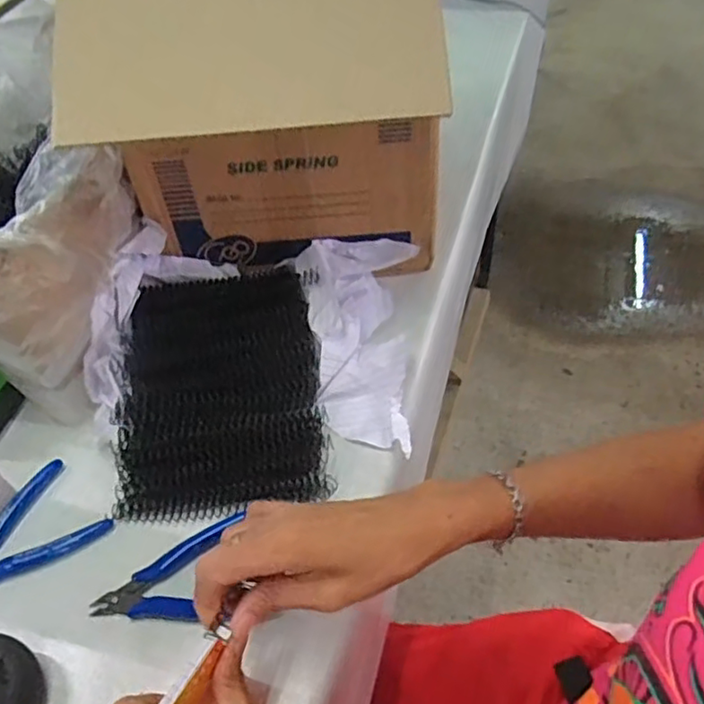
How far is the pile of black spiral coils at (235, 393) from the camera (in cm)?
56.1
